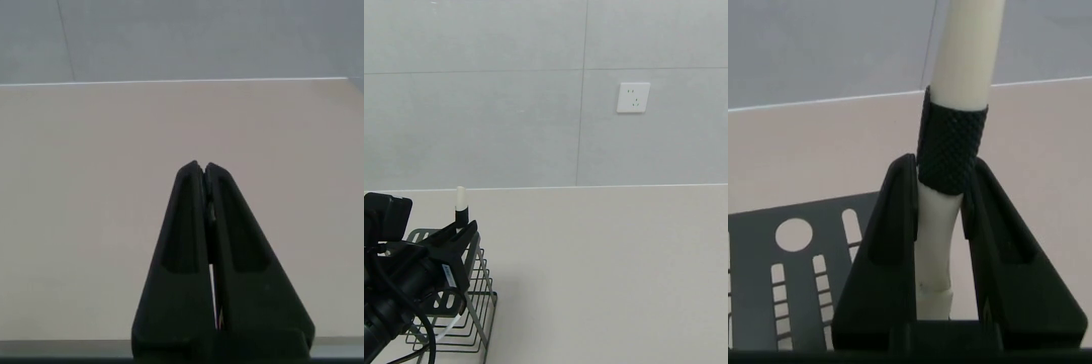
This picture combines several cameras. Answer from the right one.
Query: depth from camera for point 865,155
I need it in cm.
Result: Its depth is about 45.3 centimeters.
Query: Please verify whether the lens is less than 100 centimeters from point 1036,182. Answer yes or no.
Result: yes
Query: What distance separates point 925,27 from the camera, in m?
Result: About 0.512 meters.
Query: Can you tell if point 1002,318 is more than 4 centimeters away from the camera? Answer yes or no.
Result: yes
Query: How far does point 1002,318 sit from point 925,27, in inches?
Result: I'd say 20.5 inches.
